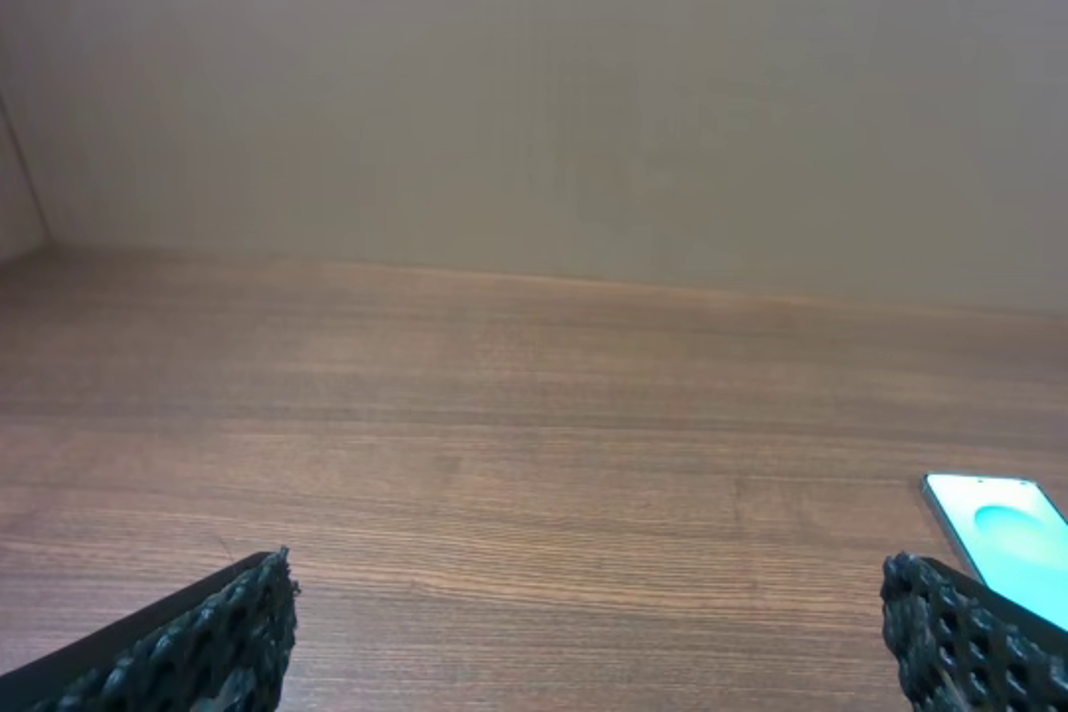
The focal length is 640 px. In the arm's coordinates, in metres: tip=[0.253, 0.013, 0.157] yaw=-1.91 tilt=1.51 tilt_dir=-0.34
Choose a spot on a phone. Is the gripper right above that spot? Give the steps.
Phone: pixel (1047, 574)
Spot straight below the gripper: below the picture
Offset right in the picture ≈ 0.238 m
Offset up in the picture ≈ 0.162 m
Picture right, in the arm's axes = (cos(yaw), sin(yaw)) = (cos(-1.91), sin(-1.91)) = (-0.333, -0.943)
Picture up, in the arm's axes = (-sin(yaw), cos(yaw)) = (0.943, -0.333)
Move = offset right × picture right + offset up × picture up = 0.238 × (-0.333, -0.943) + 0.162 × (0.943, -0.333) = (0.074, -0.278) m
Goal = tip + move = (0.253, 0.013) + (0.074, -0.278) = (0.327, -0.265) m
Length of the move = √(0.074² + (-0.278)²) = 0.288 m
Lined up (within 0.02 m)? 0.288 ≥ 0.02, so no
